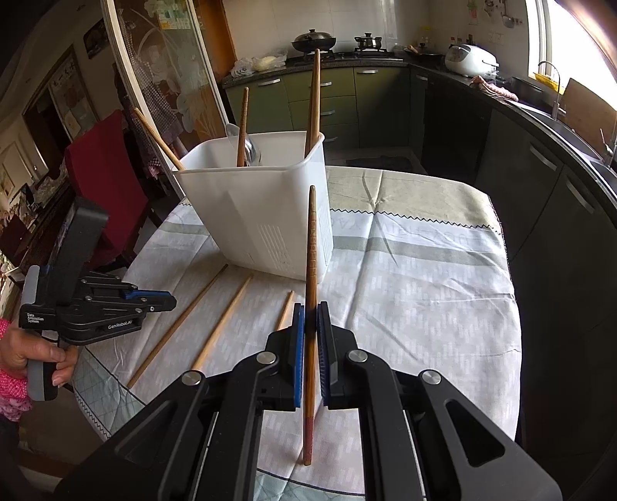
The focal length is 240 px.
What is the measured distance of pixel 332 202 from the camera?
1.175 ft

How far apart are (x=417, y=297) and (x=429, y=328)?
0.04m

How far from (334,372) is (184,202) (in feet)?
1.55

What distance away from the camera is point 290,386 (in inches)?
2.79

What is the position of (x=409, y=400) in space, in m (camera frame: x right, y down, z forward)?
(0.036, 0.050, 0.065)

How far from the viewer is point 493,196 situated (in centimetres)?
73.3

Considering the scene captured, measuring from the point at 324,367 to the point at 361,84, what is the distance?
1692mm

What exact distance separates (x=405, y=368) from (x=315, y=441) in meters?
0.11

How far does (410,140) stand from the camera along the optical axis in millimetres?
1527

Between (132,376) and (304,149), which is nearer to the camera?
(304,149)

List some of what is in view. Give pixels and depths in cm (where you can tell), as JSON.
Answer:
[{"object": "chopsticks", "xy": [242, 123]}, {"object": "dark chopstick", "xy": [311, 251]}, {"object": "white utensil holder", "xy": [247, 216], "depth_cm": 20.7}]

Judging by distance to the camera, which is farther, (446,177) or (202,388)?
(446,177)

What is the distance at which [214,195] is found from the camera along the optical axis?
0.20 metres

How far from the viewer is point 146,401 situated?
0.654 ft

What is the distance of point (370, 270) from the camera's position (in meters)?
0.27

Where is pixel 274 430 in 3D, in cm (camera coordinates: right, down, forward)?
(-3.0, 16.5, 17.7)

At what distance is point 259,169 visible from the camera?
0.16 m

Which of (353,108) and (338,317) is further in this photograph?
(353,108)
